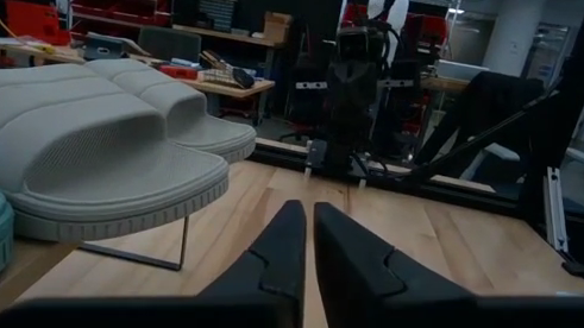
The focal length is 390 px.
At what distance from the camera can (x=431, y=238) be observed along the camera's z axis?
60.0 cm

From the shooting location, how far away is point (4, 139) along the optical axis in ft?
0.535

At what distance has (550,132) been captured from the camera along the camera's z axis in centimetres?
70.3

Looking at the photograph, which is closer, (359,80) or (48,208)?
(48,208)

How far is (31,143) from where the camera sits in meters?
0.163

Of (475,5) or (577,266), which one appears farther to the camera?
(475,5)

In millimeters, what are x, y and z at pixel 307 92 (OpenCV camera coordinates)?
(24, -114, 608)

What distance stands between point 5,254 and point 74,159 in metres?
0.051

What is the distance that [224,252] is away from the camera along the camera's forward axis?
455 mm

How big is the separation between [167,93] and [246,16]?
5.061 m

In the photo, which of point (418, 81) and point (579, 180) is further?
point (579, 180)

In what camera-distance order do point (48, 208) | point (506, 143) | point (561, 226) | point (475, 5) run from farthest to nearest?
point (475, 5) → point (506, 143) → point (561, 226) → point (48, 208)

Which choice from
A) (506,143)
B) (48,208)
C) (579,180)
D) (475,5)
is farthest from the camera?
(475,5)

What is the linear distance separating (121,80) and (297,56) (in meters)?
4.799

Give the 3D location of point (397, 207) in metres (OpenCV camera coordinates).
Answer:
(0.187, 0.077, 0.697)

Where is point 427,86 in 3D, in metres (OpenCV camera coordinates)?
(0.866, -0.500, 2.494)

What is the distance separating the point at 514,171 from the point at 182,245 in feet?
6.874

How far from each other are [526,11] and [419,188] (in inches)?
192.45

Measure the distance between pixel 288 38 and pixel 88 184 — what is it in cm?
498.5

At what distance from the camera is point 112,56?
85.03 inches

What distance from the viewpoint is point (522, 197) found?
0.751 metres

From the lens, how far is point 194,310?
0.115 feet

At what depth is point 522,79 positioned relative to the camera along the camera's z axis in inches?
87.86
